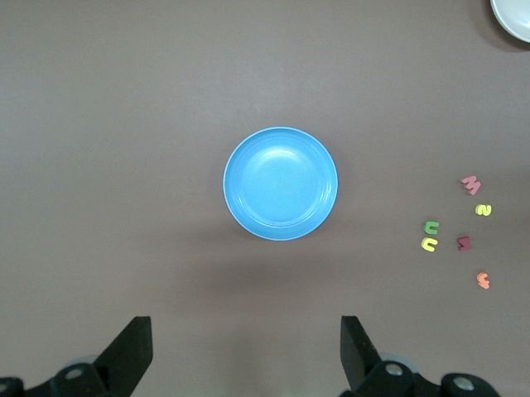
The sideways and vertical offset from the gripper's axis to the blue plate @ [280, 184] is 32 millimeters right and 58 millimeters up.
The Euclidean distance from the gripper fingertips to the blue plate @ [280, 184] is 422 millimeters.
